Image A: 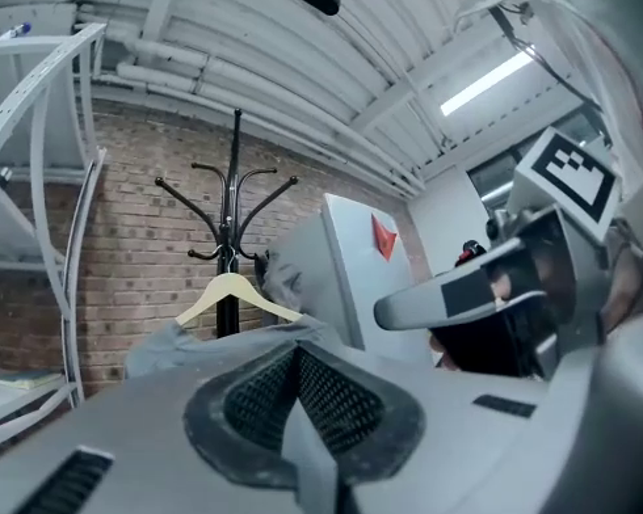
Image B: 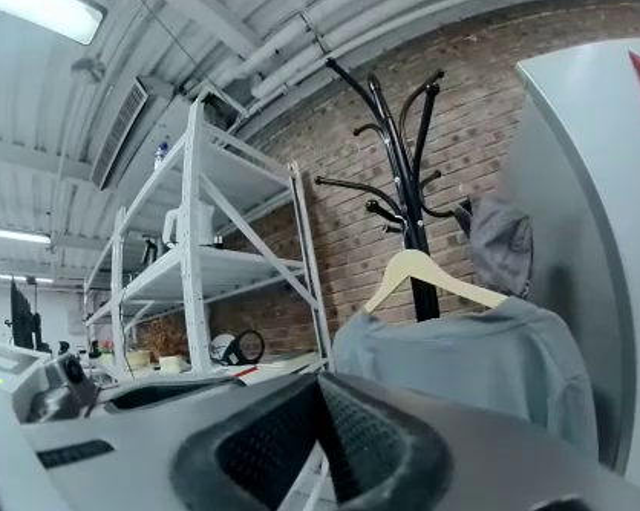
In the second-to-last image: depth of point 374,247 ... 73.8 cm.
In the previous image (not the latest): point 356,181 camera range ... 230.9 cm.
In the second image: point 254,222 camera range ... 142.8 cm.
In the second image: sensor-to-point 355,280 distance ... 103.2 cm.
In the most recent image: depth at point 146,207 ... 103.5 cm.
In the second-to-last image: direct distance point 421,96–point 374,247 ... 201.9 cm.
